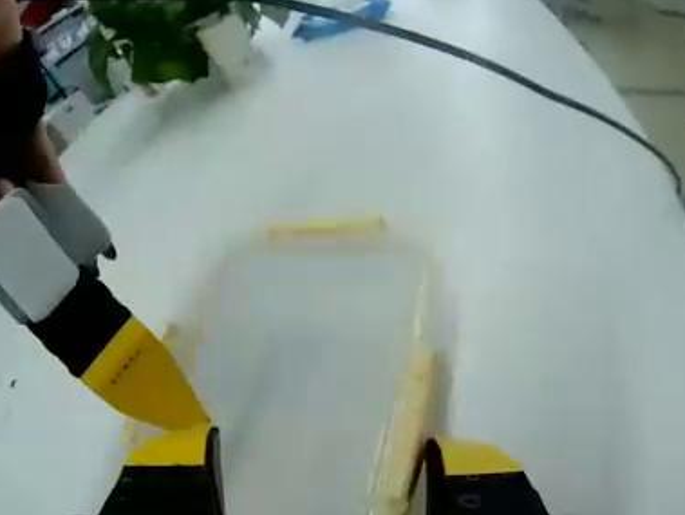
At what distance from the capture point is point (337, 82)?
0.444 meters

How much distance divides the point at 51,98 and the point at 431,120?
12.016 feet

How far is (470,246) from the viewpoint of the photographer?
22.8cm

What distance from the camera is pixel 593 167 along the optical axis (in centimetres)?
23.2

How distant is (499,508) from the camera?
66 mm

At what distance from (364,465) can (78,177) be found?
750mm

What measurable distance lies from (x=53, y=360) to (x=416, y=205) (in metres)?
0.365

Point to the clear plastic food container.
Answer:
[304,420]

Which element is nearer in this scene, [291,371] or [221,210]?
[291,371]

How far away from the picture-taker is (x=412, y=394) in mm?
178

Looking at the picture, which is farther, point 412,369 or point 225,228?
point 225,228

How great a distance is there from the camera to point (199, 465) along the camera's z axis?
75 millimetres

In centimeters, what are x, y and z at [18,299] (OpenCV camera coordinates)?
(-8.4, 1.1, 7.3)

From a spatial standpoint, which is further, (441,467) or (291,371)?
(291,371)

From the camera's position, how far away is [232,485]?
176mm

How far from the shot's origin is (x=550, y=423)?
0.486 ft

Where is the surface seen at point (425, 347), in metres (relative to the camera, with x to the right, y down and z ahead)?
(0.044, 0.047, 0.196)

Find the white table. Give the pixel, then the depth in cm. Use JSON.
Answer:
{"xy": [543, 257], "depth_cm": 20.5}
